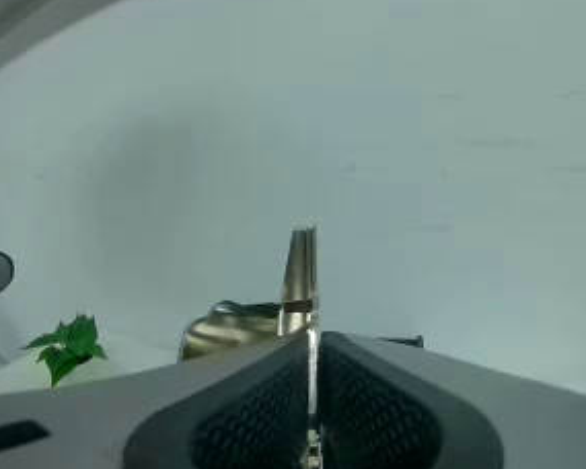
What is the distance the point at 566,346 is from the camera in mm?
292

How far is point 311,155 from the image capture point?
0.348m

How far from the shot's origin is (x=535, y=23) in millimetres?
229

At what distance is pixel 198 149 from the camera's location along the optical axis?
0.398 metres

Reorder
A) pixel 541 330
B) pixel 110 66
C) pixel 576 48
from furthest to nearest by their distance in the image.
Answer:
pixel 110 66 > pixel 541 330 > pixel 576 48

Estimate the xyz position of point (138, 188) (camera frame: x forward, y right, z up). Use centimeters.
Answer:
(44.9, -23.7, 6.5)

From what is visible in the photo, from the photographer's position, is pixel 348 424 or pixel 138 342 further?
pixel 138 342

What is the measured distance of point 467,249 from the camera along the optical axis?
0.311 meters

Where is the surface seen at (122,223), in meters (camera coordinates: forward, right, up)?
(0.476, -0.277, 0.012)

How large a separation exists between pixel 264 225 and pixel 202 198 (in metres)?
0.097

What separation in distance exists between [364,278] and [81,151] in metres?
0.518

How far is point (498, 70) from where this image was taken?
258mm

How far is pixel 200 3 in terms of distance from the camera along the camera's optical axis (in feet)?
1.166

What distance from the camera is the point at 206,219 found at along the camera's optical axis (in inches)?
16.32

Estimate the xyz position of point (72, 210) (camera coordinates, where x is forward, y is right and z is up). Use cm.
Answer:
(52.3, -41.4, 3.1)

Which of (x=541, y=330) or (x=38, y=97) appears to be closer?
(x=541, y=330)

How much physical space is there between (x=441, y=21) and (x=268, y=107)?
22.7cm

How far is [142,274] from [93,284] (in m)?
0.147

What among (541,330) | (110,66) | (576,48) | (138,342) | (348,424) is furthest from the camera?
(138,342)

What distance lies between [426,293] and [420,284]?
0.49 inches

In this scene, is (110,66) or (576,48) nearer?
(576,48)

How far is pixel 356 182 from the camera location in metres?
0.337

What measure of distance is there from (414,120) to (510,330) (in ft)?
0.883
